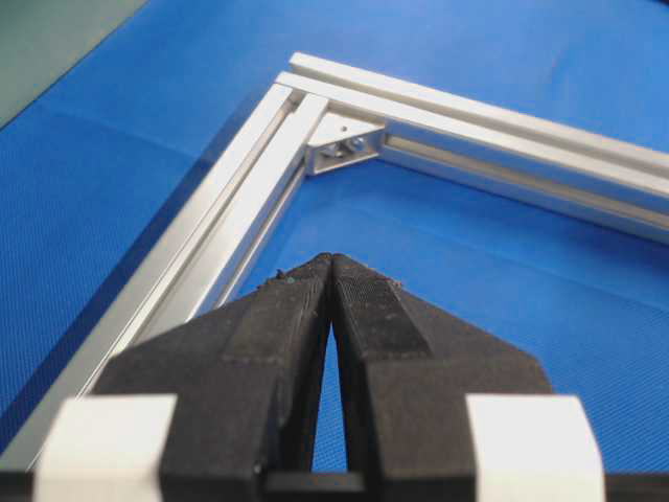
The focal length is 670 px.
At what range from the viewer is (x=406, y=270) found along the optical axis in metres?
0.284

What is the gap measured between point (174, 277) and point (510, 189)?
16.3cm

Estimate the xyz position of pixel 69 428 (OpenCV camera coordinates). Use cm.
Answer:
(-2.5, 1.8, 6.6)

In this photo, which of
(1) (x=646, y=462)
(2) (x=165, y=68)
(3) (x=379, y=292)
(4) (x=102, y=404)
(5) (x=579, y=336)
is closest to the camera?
(4) (x=102, y=404)

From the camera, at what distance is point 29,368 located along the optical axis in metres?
0.243

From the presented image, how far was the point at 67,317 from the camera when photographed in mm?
258

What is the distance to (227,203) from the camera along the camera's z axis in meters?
0.272

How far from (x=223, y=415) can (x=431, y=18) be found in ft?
1.318

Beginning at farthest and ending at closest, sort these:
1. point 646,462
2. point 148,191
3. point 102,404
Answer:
point 148,191 → point 646,462 → point 102,404

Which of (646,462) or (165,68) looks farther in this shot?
(165,68)

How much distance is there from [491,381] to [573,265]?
0.787 ft

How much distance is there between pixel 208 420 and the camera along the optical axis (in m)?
0.067

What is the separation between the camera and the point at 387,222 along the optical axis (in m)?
0.302

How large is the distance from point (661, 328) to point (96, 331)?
222 mm

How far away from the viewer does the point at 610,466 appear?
231 millimetres

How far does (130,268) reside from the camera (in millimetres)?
275

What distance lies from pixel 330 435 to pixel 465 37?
28.0cm

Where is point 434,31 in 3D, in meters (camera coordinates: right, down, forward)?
(0.070, -0.134, 0.415)

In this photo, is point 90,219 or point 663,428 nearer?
point 663,428

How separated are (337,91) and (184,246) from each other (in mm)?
115

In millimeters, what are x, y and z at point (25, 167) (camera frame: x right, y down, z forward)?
(-139, -37, 311)

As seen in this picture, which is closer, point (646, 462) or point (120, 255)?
point (646, 462)

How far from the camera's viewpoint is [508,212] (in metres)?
0.311
